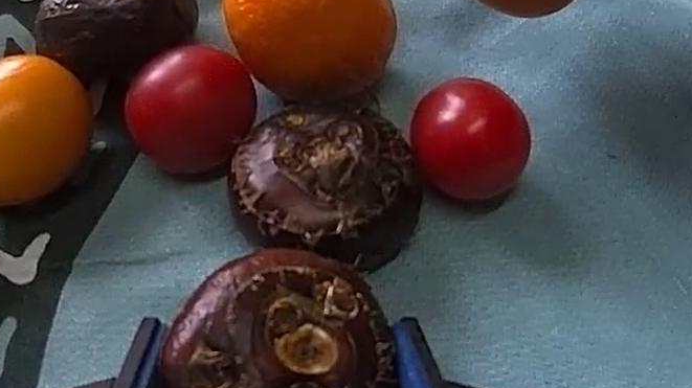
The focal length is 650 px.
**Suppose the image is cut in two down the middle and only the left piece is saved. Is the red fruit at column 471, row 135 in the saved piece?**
no

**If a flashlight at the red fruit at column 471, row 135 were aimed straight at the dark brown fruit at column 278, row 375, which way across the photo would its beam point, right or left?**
left

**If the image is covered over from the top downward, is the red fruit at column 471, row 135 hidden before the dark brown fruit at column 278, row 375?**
yes

